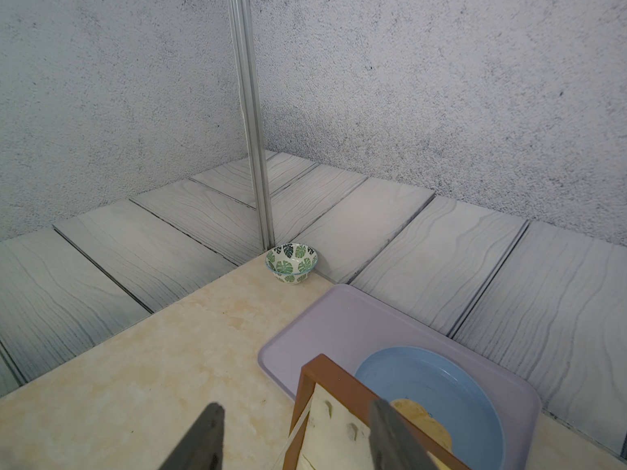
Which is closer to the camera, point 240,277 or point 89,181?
point 89,181

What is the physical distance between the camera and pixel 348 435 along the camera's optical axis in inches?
8.43

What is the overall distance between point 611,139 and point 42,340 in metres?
0.871

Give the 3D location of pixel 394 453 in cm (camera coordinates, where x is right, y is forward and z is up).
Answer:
(2.1, 6.9, -5.2)

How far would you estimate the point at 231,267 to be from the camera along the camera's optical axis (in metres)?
0.727

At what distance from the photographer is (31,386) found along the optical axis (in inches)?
16.26

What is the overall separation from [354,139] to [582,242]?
344 millimetres

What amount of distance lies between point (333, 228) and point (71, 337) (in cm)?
56.5

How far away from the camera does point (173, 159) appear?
54.8cm

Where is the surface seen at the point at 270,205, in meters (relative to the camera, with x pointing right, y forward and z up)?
(-0.117, 0.716, 0.068)

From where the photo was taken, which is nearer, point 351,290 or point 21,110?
point 21,110

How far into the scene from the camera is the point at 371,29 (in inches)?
16.64

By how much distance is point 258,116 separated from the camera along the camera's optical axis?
61.9 cm

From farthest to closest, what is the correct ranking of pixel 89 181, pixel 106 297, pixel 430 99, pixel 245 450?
pixel 106 297, pixel 89 181, pixel 430 99, pixel 245 450

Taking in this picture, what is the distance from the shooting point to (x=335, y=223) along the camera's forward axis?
23.76 inches

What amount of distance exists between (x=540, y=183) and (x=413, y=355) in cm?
28.6

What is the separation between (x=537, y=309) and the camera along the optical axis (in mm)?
407

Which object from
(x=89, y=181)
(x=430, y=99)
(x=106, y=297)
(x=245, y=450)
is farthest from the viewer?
(x=106, y=297)

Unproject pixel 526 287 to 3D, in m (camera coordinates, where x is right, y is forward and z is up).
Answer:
(0.304, 0.411, -0.071)

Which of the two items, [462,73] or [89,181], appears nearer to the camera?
[462,73]

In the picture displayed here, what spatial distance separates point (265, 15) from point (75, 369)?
27.33 inches

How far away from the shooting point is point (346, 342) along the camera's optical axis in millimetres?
493

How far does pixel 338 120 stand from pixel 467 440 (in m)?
0.498
